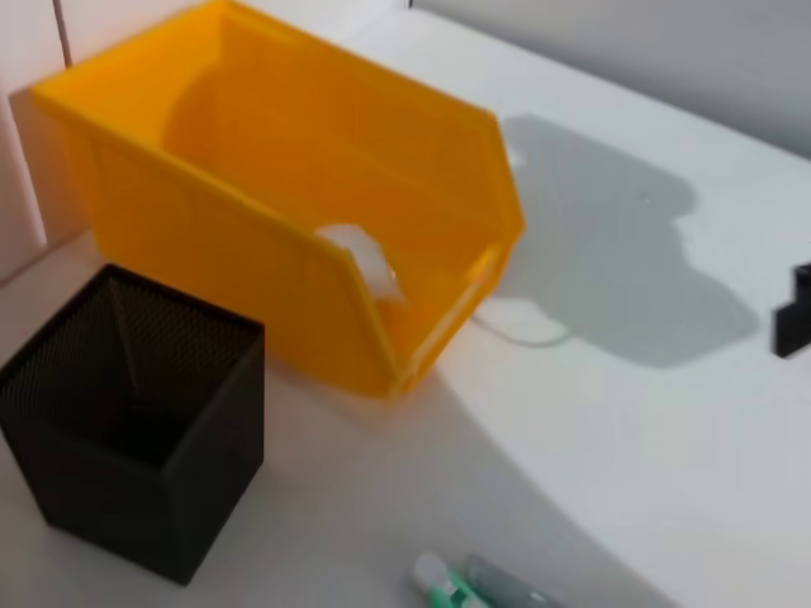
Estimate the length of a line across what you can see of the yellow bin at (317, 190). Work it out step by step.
Real span ~ 25.8 cm
Edge pixels: (35, 85), (495, 286)
Apparent span = sqrt((495 - 35)**2 + (286 - 85)**2) = 502 px
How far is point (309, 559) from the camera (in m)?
0.356
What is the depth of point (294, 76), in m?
0.451
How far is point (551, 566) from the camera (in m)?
0.371
